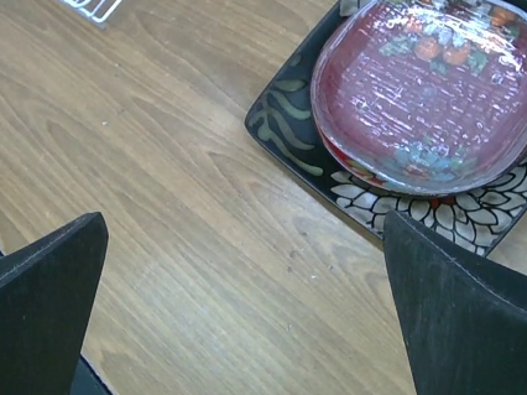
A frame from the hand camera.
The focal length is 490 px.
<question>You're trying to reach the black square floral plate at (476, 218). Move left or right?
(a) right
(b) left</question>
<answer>a</answer>
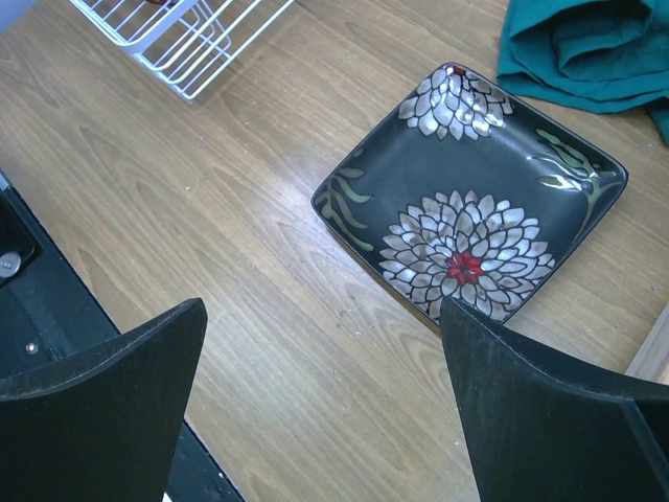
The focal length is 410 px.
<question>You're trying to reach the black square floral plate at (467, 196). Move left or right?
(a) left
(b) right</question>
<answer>b</answer>
